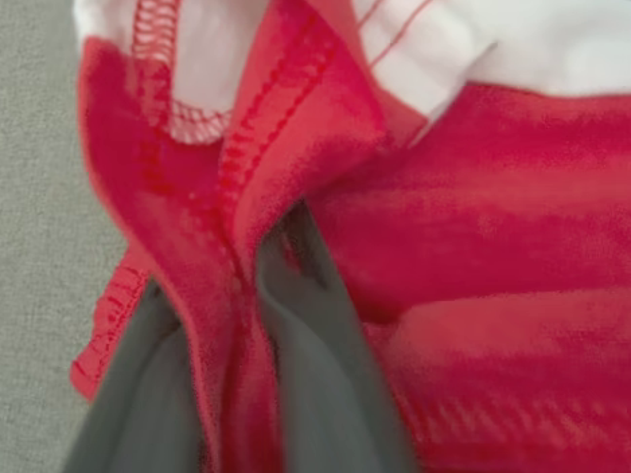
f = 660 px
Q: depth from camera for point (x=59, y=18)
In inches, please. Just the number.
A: 11.2
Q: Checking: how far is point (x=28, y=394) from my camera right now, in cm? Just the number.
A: 23.9
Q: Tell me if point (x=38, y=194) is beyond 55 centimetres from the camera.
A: no
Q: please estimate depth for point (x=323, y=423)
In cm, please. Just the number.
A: 6.7
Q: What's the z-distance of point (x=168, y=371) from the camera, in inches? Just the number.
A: 2.8
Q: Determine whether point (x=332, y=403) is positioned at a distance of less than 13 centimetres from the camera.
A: yes
